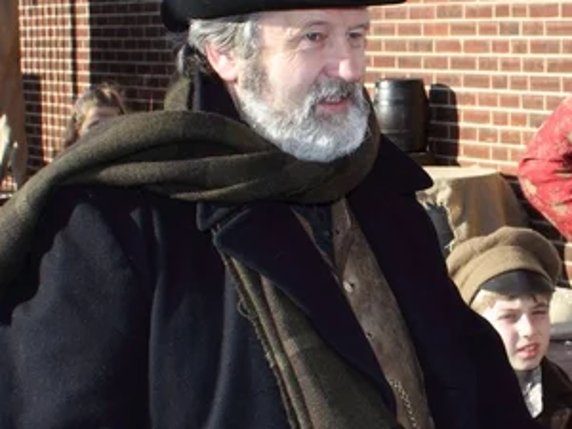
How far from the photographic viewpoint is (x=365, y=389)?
2249 millimetres

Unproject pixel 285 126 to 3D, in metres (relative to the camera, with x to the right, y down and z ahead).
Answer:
(0.00, -0.13, 2.31)

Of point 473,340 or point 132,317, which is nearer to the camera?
point 132,317

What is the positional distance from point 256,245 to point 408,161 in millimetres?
418

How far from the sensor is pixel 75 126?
7195mm

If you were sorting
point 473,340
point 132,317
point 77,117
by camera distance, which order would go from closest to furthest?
point 132,317 → point 473,340 → point 77,117

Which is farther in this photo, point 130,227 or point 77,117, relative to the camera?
point 77,117

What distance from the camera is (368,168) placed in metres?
2.40

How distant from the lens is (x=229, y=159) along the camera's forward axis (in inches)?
88.4

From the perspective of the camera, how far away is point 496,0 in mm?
7622

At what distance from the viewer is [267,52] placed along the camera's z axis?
233 cm

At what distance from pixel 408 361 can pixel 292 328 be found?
272mm

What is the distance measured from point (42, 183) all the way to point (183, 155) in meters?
0.21

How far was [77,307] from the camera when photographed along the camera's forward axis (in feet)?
7.09

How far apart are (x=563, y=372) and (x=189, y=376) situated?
2301mm

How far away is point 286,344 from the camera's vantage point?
7.20 feet

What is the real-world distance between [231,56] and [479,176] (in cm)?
502

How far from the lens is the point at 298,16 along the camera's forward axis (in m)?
2.30

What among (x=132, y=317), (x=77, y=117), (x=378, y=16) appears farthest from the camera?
(x=378, y=16)

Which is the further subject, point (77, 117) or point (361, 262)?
point (77, 117)

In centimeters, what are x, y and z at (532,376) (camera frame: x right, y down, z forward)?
(64, 42, 413)

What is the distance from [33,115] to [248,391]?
36.4ft

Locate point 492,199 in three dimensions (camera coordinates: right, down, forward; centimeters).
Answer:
(96, -7, 732)
